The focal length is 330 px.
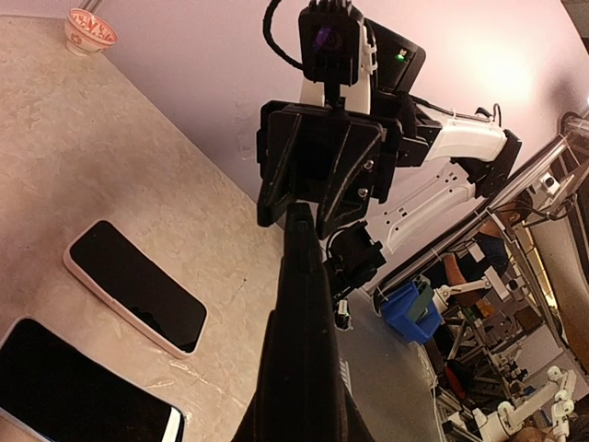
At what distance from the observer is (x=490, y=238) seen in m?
0.738

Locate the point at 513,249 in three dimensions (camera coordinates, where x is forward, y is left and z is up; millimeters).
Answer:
(597, -472, -60)

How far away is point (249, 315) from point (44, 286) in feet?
0.834

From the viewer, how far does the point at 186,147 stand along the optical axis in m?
0.574

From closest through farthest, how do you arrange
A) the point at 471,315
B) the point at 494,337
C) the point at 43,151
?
the point at 43,151 < the point at 494,337 < the point at 471,315

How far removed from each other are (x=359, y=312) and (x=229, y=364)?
438 mm

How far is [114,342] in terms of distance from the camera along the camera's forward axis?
8.90 inches

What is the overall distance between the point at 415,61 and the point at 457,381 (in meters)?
3.236

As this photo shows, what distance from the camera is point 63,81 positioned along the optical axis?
37.3 centimetres

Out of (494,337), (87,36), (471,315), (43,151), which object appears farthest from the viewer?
(471,315)

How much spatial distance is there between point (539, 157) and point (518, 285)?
0.336m

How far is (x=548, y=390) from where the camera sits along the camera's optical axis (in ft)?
2.321

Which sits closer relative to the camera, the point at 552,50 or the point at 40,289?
the point at 40,289

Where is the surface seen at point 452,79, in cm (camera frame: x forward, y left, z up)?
(61.2, -34.4, 31.2)

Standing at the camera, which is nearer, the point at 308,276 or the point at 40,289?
the point at 308,276

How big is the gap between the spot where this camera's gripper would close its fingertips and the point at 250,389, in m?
0.255

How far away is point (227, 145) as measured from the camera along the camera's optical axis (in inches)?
27.18

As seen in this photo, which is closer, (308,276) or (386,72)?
(308,276)

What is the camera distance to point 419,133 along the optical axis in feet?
1.048

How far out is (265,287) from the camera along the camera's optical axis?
0.476 meters

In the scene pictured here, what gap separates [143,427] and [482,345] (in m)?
3.967

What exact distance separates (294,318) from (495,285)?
0.861 metres

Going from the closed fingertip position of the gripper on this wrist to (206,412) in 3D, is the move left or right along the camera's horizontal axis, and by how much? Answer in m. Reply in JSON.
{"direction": "left", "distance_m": 0.080}

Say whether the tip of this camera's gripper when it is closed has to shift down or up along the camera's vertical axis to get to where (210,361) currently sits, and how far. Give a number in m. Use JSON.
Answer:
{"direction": "down", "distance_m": 0.088}

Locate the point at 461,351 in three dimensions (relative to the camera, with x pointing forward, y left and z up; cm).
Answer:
(334.9, -199.1, -155.6)

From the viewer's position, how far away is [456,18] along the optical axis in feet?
1.810

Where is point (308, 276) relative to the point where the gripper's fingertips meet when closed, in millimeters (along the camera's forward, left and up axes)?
(-15, -2, 37)
